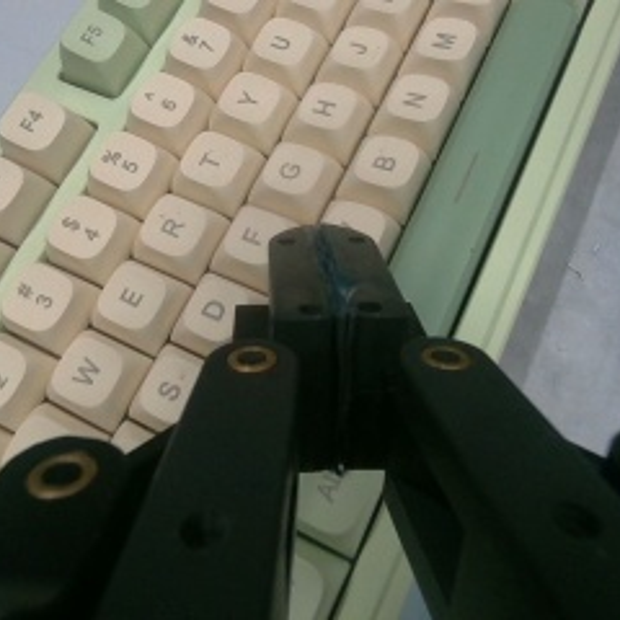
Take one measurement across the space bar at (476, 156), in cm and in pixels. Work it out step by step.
Real size ≈ 1.7 cm
Endpoints: (447, 143), (515, 174)
Size in the image = √((515 − 447)² + (174 − 143)²) = 75 px
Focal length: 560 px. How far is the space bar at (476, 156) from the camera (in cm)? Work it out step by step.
Distance = focal length × real size ÷ size in the image = 560 × 1.7 ÷ 75 = 12.7 cm
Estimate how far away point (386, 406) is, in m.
0.086
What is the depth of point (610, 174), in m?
0.149
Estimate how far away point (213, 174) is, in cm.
13.2
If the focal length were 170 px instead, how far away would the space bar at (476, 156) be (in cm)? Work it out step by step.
Distance = focal length × real size ÷ size in the image = 170 × 1.7 ÷ 75 = 3.9 cm
